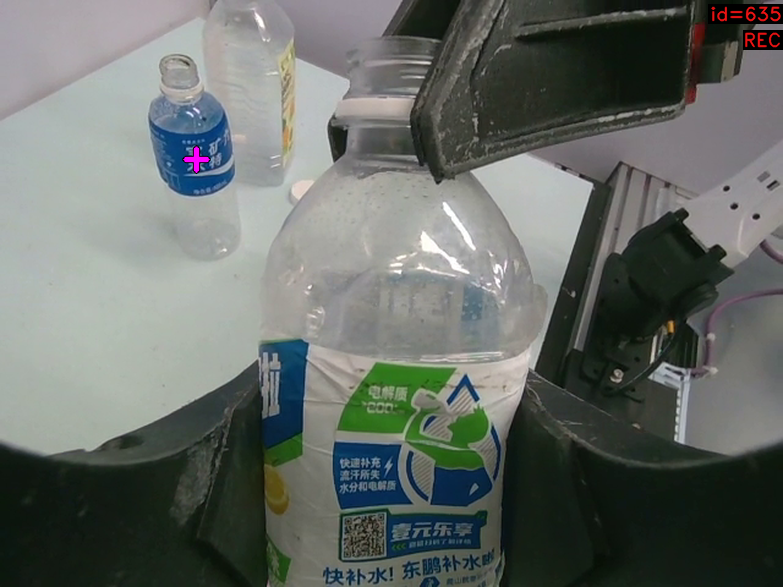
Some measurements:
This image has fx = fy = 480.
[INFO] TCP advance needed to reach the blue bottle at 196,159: 10.4 in
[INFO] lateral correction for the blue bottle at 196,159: 6.5 in to the left
